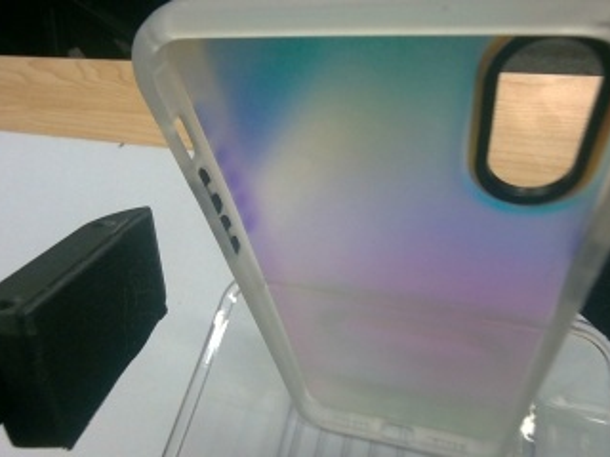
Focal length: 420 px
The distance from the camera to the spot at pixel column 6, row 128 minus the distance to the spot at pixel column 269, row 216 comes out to 270 millimeters.
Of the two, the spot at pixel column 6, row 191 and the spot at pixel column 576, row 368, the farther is the spot at pixel column 6, row 191.
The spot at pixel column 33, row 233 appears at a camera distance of 261 millimeters.
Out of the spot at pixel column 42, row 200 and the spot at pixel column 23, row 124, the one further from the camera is the spot at pixel column 23, row 124.
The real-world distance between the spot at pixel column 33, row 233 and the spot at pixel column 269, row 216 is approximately 234 millimeters.
